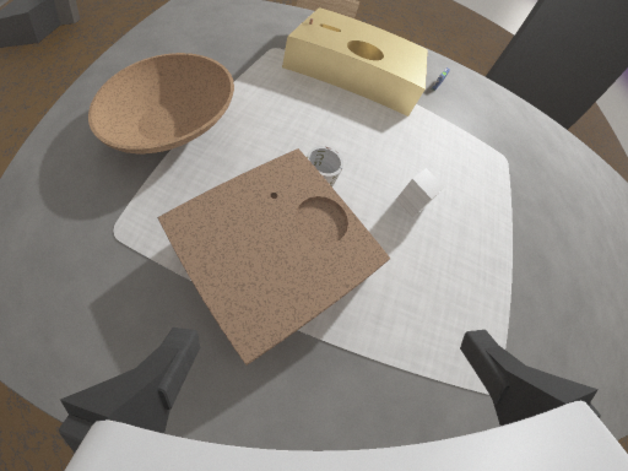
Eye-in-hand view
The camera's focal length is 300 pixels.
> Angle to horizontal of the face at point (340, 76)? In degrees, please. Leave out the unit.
90
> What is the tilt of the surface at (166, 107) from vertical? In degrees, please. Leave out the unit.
88
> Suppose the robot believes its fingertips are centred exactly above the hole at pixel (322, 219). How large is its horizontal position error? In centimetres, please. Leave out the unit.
10.3
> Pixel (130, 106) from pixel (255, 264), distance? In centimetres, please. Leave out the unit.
25.5
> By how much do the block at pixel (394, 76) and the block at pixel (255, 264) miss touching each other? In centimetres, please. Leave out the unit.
18.0
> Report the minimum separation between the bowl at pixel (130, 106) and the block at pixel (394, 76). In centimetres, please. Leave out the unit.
10.1
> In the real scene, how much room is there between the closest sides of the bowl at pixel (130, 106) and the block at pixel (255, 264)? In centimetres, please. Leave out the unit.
6.4
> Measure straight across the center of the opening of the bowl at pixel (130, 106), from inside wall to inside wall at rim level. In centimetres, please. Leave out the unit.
15.2
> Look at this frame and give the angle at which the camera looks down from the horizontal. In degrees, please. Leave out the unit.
62
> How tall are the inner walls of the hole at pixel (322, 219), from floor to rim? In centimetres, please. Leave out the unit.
0.6
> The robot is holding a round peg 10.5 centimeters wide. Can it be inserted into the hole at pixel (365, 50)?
no
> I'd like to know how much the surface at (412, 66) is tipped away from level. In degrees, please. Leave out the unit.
0
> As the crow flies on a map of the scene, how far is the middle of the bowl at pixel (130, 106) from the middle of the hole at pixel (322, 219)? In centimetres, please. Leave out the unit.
21.6
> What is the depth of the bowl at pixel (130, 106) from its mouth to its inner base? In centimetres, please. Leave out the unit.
4.1
